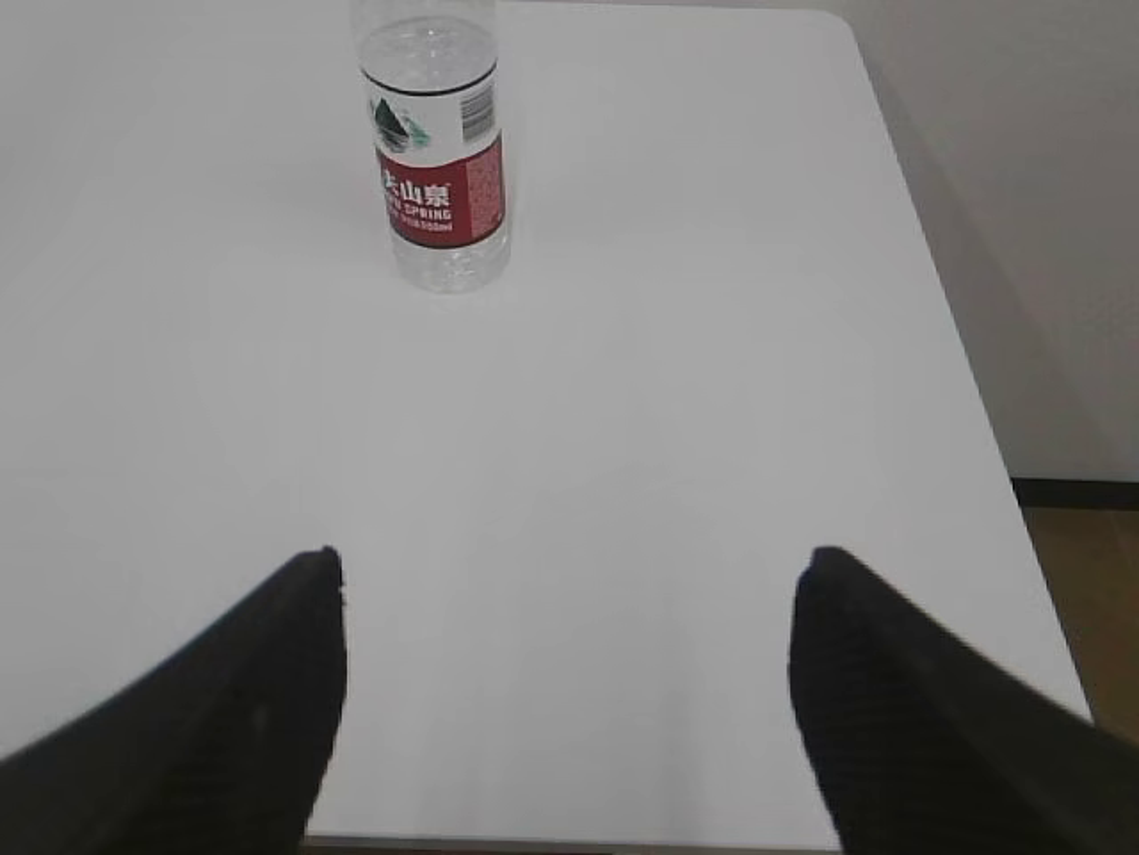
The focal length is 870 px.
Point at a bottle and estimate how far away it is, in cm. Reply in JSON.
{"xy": [433, 152], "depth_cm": 40.7}
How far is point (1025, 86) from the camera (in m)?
0.71
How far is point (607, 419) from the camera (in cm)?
42.9
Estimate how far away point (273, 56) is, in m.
0.61
